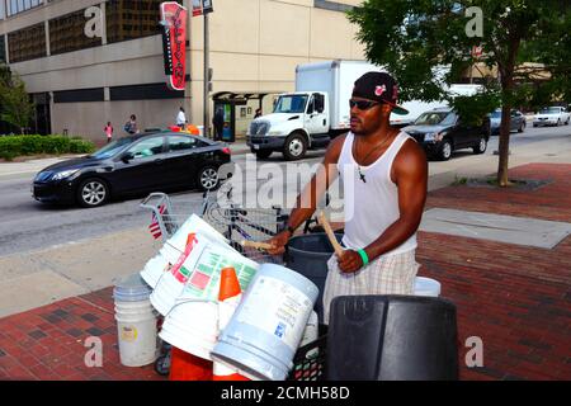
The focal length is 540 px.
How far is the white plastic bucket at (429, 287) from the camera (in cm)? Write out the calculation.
Opposite edges: (414, 286), (441, 286)
Actual size ≈ 15.6 cm
Size in the image = 441 - 414 = 27 px
Depth = focal length · actual size / size in the image = 540 · 15.6 / 27 = 312.0 cm
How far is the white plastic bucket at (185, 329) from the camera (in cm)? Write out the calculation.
Opposite edges: (201, 299), (201, 358)
Actual size ≈ 29.0 cm
Size in the image = 358 - 299 = 59 px
Depth = focal length · actual size / size in the image = 540 · 29.0 / 59 = 265.4 cm
